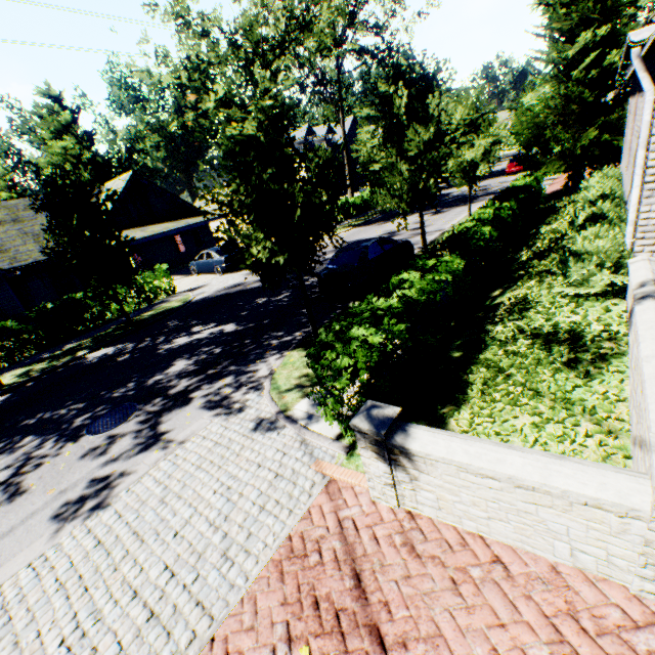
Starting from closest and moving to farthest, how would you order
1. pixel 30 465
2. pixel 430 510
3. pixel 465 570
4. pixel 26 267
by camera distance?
pixel 465 570 → pixel 430 510 → pixel 30 465 → pixel 26 267

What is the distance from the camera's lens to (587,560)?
9.25 ft

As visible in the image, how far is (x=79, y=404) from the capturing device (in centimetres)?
908

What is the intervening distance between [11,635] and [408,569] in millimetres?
4755

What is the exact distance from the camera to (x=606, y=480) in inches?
98.3

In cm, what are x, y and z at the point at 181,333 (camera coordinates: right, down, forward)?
(-563, 22, 1263)

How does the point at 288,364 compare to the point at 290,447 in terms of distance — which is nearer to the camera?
the point at 290,447

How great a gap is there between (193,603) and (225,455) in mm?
2252

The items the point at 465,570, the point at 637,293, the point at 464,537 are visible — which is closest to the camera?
the point at 465,570

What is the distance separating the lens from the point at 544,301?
6.64m

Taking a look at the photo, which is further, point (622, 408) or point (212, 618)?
point (622, 408)

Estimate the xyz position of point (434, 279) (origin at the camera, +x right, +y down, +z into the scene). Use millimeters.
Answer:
(2240, -997, 6859)

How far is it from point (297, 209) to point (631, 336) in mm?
5746

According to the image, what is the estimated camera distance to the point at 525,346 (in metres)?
5.78

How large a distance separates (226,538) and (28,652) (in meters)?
2.28

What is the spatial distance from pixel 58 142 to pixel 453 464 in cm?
6628

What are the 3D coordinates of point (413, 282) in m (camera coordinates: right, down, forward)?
(1.82, -0.94, 6.90)

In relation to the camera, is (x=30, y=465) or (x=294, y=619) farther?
(x=30, y=465)

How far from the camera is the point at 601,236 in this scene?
6430mm

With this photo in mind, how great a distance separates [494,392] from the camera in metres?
5.15

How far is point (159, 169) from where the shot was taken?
78125 millimetres

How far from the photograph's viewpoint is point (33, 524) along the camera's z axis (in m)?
5.45

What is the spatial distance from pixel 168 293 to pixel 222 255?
4.07 m
